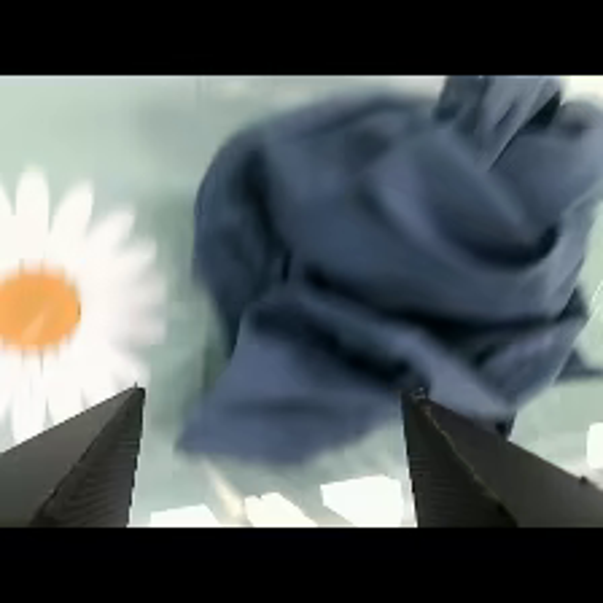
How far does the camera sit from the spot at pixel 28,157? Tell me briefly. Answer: The spot at pixel 28,157 sits about 26.9 centimetres away.
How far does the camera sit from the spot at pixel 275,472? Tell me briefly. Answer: The spot at pixel 275,472 sits about 35.6 centimetres away.
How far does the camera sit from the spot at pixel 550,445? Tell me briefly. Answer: The spot at pixel 550,445 sits about 49.4 centimetres away.
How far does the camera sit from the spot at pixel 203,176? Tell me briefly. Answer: The spot at pixel 203,176 sits about 30.9 centimetres away.
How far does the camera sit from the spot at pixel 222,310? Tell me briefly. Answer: The spot at pixel 222,310 sits about 32.3 centimetres away.
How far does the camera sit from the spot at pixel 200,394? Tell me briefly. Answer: The spot at pixel 200,394 sits about 32.4 centimetres away.
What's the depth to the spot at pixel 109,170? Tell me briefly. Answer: Approximately 28.8 centimetres.
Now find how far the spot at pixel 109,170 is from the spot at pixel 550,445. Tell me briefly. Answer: Just about 38.7 centimetres.
